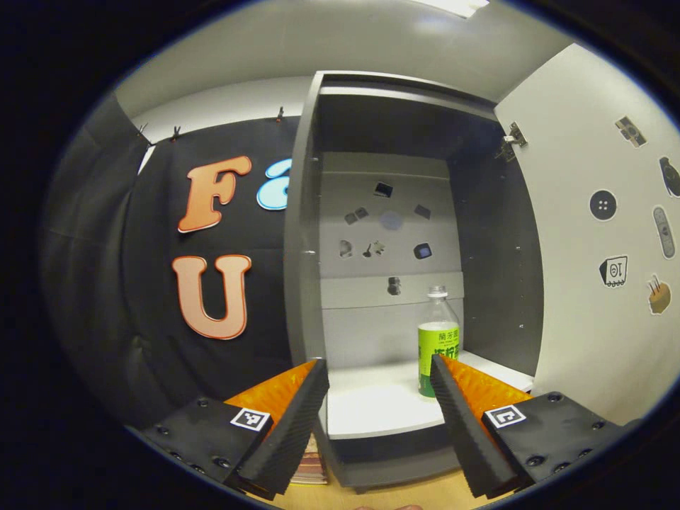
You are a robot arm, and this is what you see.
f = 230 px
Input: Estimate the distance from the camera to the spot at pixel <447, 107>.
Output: ~12.0 inches
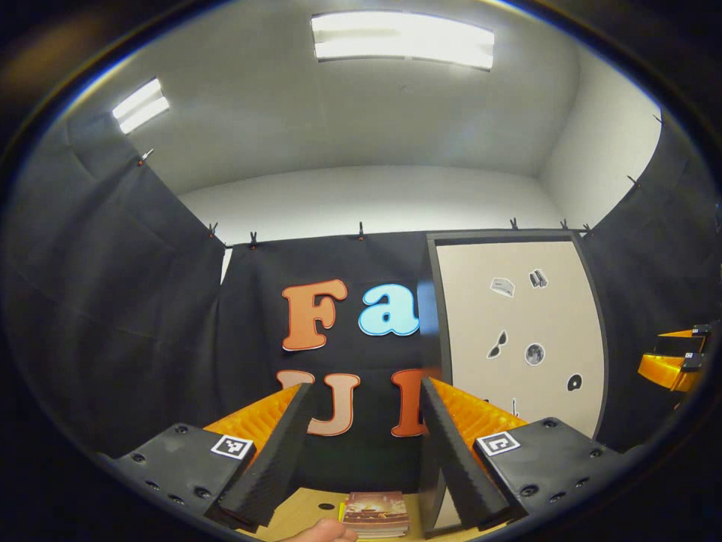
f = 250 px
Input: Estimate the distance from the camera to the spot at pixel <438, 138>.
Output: ~67.3 inches
